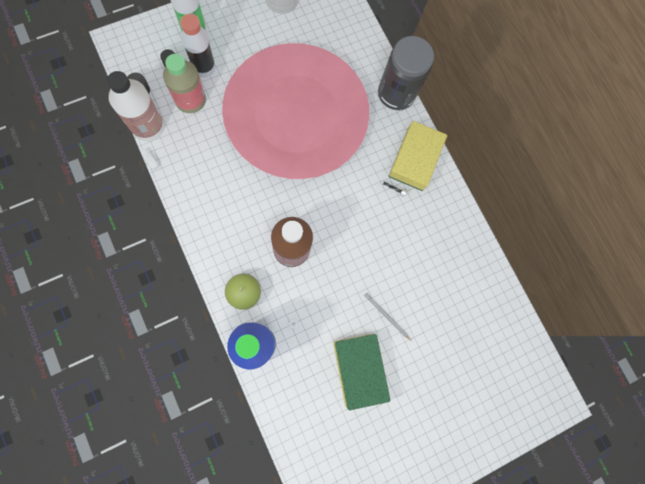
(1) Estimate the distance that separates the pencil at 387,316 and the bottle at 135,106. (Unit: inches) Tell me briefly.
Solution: Roughly 20.9 inches.
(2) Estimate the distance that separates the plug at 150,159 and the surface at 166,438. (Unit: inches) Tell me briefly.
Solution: Roughly 38.4 inches.
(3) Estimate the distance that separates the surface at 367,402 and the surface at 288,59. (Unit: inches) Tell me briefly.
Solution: Roughly 24.7 inches.
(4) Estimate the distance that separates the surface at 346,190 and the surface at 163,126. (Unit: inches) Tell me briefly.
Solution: Roughly 13.7 inches.
